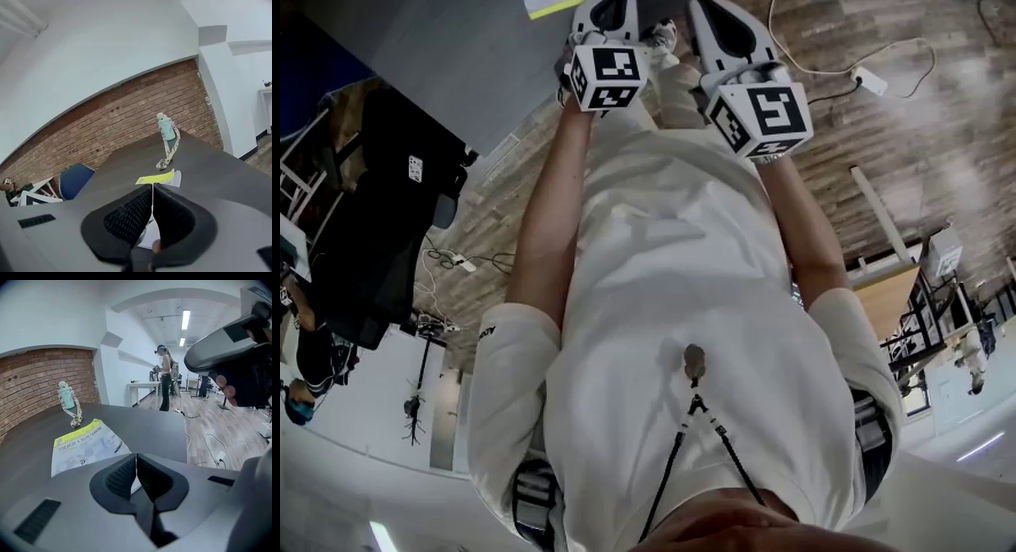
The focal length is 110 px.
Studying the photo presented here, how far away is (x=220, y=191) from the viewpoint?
0.794ft

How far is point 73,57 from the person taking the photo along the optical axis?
1.08 metres

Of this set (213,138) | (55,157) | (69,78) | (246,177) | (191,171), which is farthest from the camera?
(55,157)

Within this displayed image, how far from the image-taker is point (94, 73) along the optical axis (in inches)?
43.60

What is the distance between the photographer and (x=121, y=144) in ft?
4.57

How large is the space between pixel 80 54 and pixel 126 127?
1056 mm

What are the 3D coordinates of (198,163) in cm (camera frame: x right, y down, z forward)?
(26.0, 11.9, 41.8)

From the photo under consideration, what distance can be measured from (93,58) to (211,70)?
52.87 inches

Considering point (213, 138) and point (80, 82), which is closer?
point (80, 82)

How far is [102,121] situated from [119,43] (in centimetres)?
94.2

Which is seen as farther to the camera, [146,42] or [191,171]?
[146,42]

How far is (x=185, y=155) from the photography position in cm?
53.1

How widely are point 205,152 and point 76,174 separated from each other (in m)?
1.33

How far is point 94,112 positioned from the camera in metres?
1.34

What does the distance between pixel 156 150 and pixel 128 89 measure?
0.84 metres

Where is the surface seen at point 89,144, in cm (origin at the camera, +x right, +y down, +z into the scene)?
(-60.8, 11.9, 143.2)

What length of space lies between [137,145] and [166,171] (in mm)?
687

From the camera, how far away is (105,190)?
56.1 centimetres

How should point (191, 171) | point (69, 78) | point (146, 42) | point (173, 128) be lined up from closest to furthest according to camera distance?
1. point (191, 171)
2. point (173, 128)
3. point (146, 42)
4. point (69, 78)

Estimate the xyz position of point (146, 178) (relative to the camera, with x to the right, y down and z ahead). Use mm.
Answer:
(43, 189, 476)

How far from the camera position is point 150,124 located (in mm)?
1315

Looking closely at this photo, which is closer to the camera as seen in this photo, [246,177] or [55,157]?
[246,177]

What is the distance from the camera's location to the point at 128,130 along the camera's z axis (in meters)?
1.35
